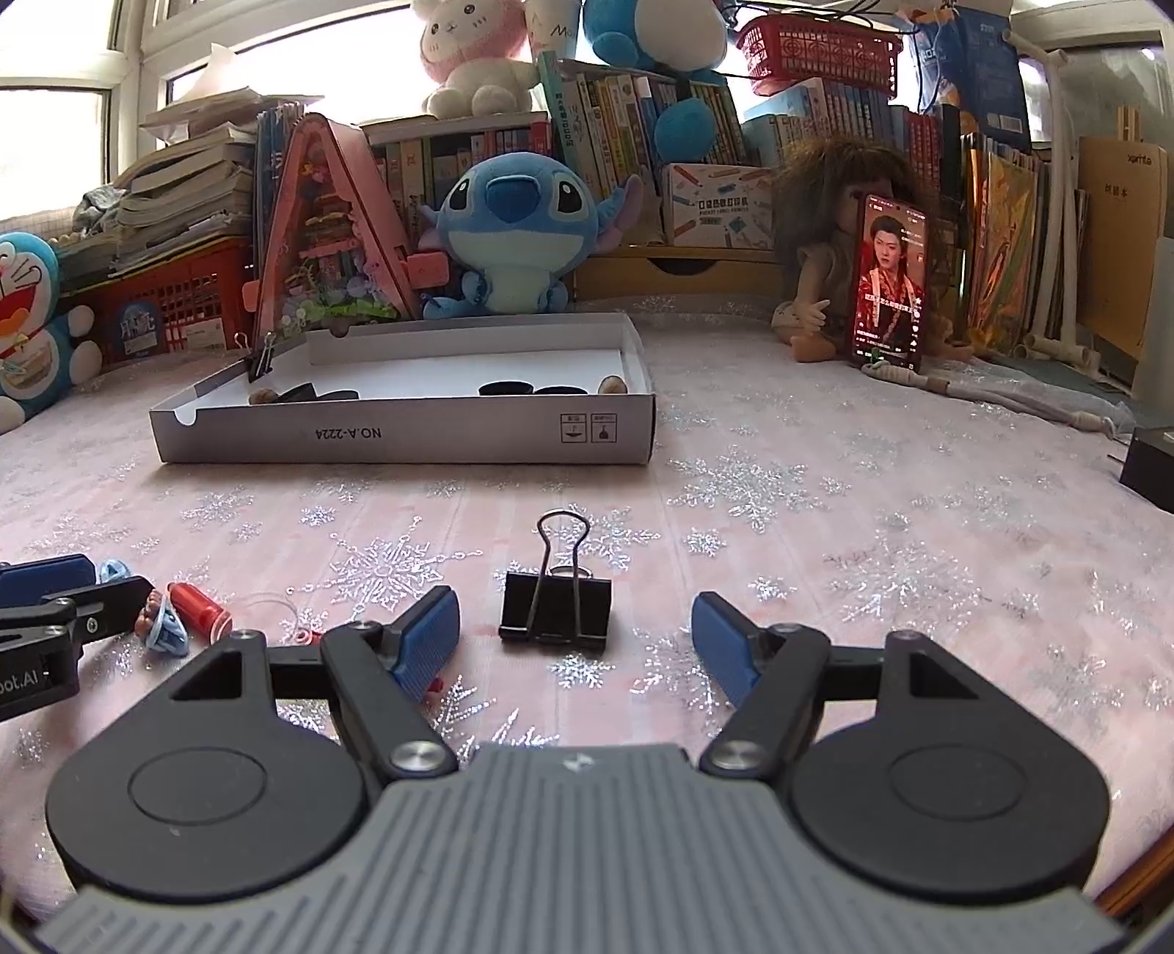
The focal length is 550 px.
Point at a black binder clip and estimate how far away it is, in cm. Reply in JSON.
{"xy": [556, 606], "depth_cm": 16.2}
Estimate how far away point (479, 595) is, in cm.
18.1
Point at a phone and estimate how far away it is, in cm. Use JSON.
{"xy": [890, 283], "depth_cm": 42.2}
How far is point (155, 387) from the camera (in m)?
0.435
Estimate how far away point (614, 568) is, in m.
0.195
